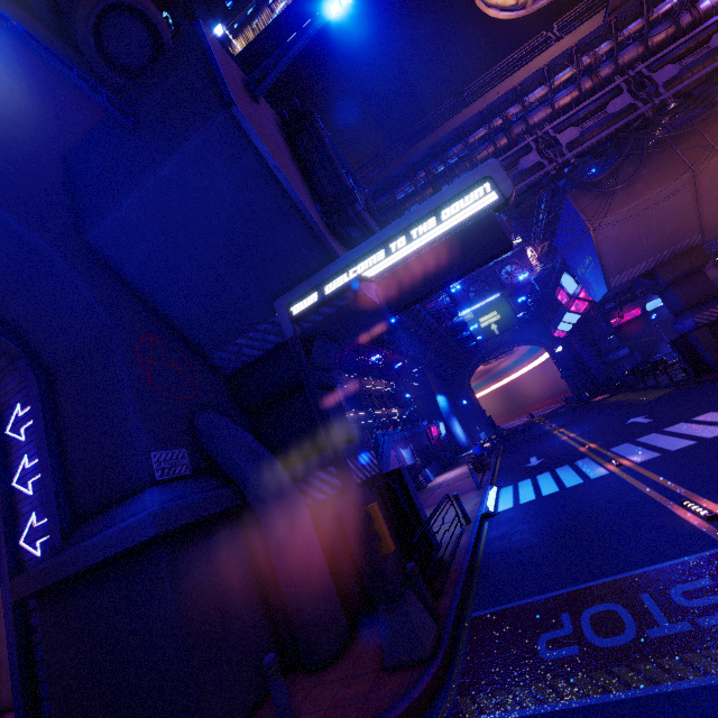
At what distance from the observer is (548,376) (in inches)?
2518

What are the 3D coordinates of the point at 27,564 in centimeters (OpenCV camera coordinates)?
(-783, 486, 848)

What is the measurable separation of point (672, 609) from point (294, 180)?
33.7 feet

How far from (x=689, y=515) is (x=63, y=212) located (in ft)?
50.2

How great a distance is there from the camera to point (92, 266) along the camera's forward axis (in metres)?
8.64

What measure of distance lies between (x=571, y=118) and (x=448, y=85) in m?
71.5

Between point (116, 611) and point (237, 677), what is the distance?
2561 mm

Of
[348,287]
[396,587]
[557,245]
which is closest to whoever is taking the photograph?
[396,587]

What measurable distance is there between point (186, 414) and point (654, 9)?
95.7ft

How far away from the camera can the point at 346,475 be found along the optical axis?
7.04 m

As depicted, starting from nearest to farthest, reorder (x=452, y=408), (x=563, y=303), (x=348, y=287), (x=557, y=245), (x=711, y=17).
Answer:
(x=348, y=287) → (x=711, y=17) → (x=557, y=245) → (x=563, y=303) → (x=452, y=408)

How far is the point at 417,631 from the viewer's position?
599cm

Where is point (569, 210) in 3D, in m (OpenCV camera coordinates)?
(13.83, -9.78, 23.61)

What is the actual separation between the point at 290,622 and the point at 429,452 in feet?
94.6

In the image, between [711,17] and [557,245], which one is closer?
[711,17]

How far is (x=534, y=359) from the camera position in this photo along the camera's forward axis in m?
65.3

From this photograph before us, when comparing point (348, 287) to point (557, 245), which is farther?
point (557, 245)

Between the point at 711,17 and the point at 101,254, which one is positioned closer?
the point at 101,254

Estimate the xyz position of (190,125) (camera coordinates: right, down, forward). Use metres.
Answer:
(-3.62, -5.01, 7.69)

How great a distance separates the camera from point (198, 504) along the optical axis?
23.7ft

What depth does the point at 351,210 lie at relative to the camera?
29.5 ft

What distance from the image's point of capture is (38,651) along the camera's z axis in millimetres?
7961

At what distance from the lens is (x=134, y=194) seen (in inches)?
322
